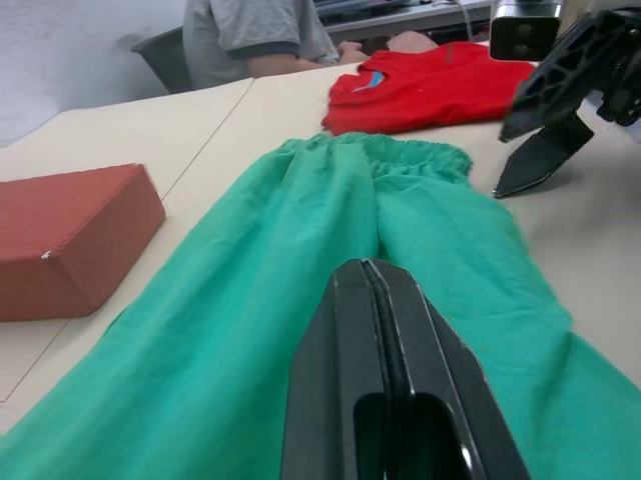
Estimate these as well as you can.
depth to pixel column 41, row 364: 9.1 in
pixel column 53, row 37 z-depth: 28.5 in
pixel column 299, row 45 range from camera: 36.4 in
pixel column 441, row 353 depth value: 2.5 in
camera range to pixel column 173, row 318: 6.5 in
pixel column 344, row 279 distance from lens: 3.1 in
